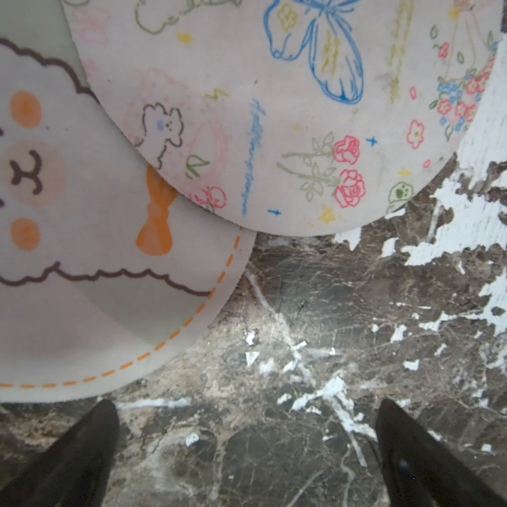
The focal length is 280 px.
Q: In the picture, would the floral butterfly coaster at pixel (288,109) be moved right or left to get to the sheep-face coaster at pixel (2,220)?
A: left
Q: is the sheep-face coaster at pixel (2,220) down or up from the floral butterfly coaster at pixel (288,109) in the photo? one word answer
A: down
